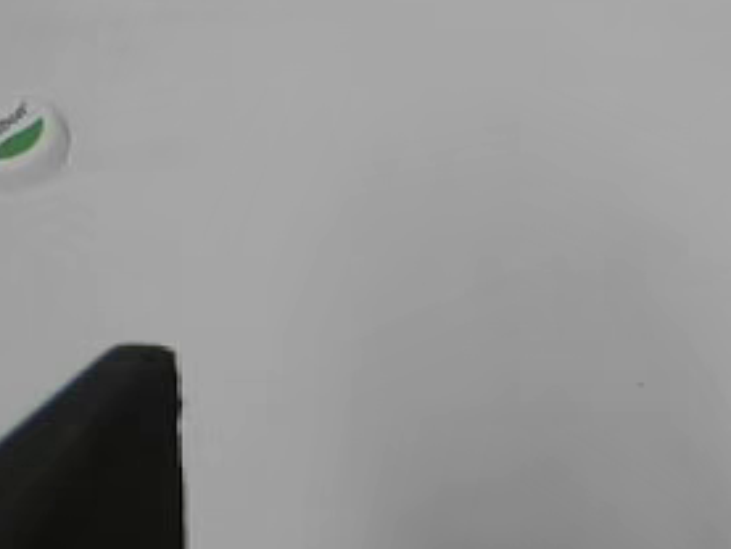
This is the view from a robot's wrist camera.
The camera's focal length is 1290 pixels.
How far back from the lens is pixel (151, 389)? 4.5 inches
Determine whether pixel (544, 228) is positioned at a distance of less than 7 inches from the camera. No
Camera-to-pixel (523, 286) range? 15.2 inches
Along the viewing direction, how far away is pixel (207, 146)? 16.9 inches
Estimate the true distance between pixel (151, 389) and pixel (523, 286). 11.0 inches
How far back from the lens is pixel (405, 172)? 16.3 inches
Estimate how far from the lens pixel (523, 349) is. 14.7 inches
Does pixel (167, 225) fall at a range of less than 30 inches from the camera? Yes
